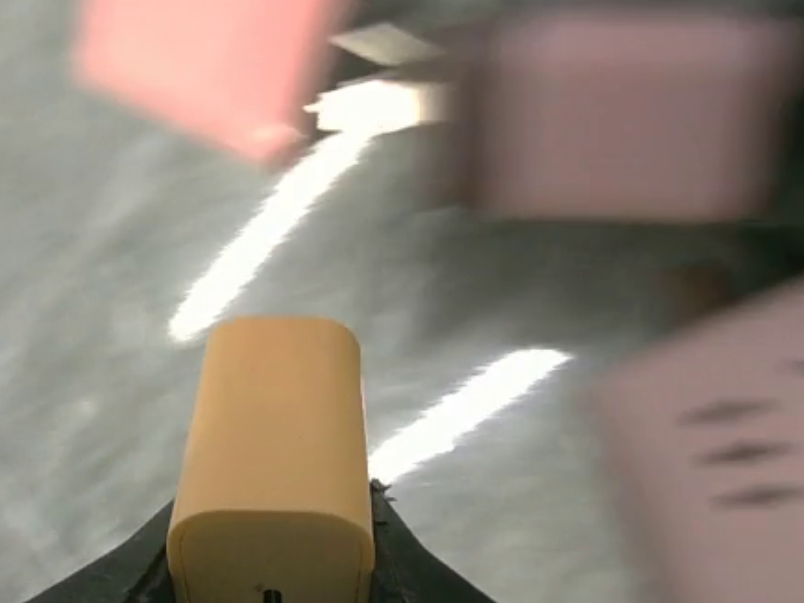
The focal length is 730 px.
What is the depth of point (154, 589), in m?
0.093
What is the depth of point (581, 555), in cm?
18.6
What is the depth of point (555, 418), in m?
0.168
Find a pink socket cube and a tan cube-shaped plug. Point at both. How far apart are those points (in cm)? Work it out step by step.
Pink socket cube: at (640, 115), depth ≈ 9.4 cm
Tan cube-shaped plug: at (270, 553), depth ≈ 9.8 cm
Gap in the image plane ≈ 7.6 cm
Depth gap = 9.8 - 9.4 = 0.4 cm
Straight-line distance = sqrt(gap in the image plane^2 + depth gap^2) = sqrt(7.6^2 + 0.4^2) = 7.6 cm
